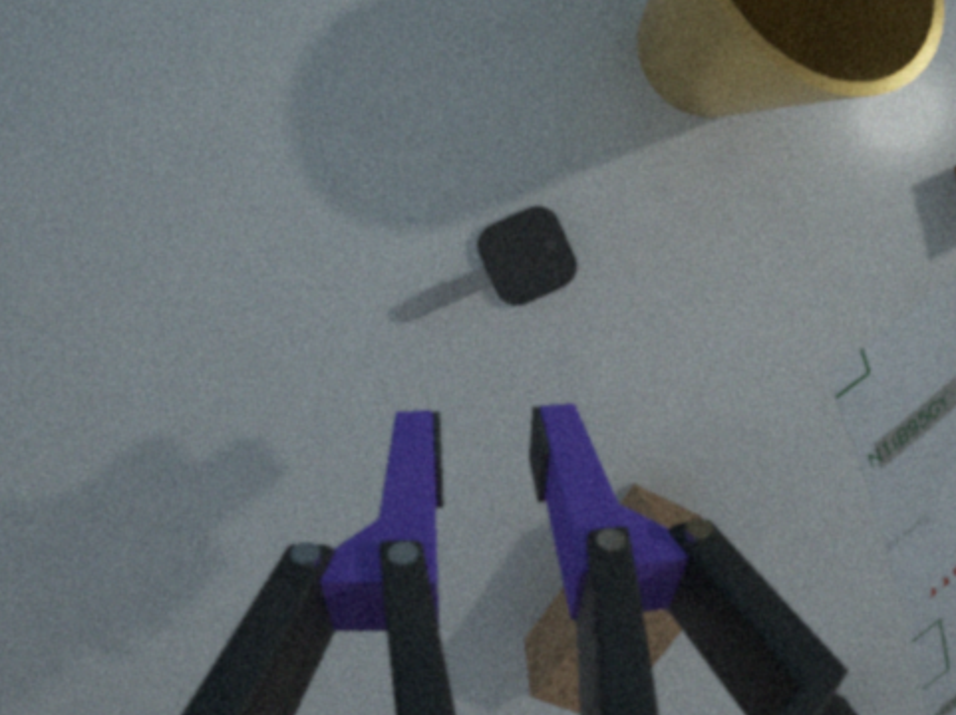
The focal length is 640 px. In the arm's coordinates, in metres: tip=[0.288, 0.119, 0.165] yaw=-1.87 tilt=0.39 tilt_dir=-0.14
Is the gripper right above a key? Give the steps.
Key: at (507, 265)
Going straight down, the gripper lands at: (482, 365)
Error right in the picture ≈ 0.009 m
Error up in the picture ≈ 0.032 m
Picture right, in the arm's axes = (cos(yaw), sin(yaw)) = (cos(-1.87), sin(-1.87)) = (-0.295, -0.956)
Picture up, in the arm's axes = (-sin(yaw), cos(yaw)) = (0.956, -0.295)
Move = error right × picture right + error up × picture up = 0.009 × (-0.295, -0.956) + 0.032 × (0.956, -0.295) = (0.028, -0.018) m
New position = tip + move = (0.288, 0.119) + (0.028, -0.018) = (0.316, 0.101) m
Length of the move = √(0.028² + (-0.018)²) = 0.033 m
Lined up (within 0.02 m)? 0.033 ≥ 0.02, so no
